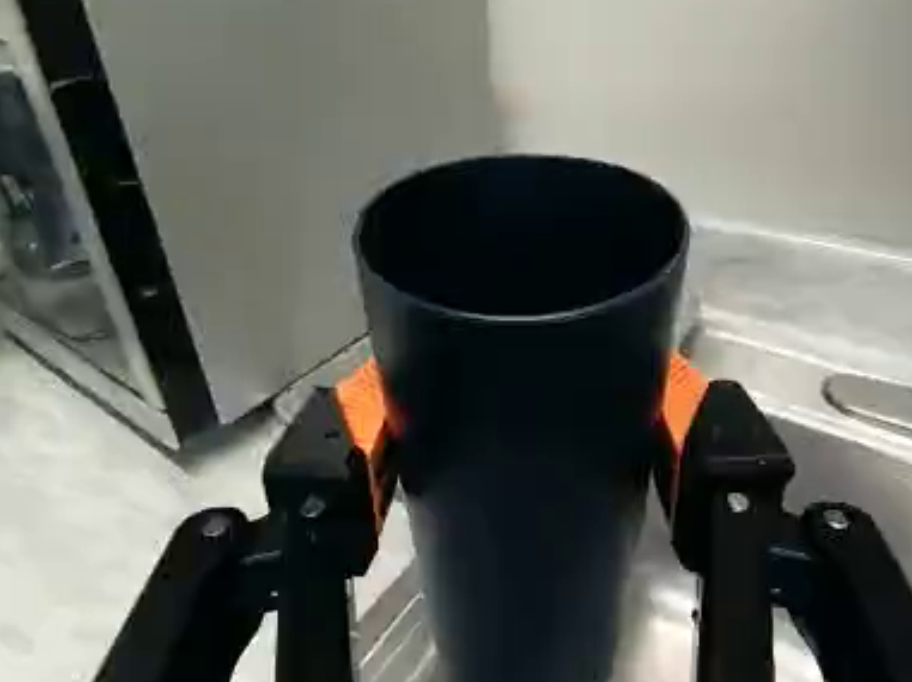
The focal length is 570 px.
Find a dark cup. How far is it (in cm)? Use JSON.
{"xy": [523, 276], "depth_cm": 18.8}
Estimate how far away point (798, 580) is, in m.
0.113
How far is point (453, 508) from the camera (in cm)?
13.0
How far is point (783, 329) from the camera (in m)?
0.538
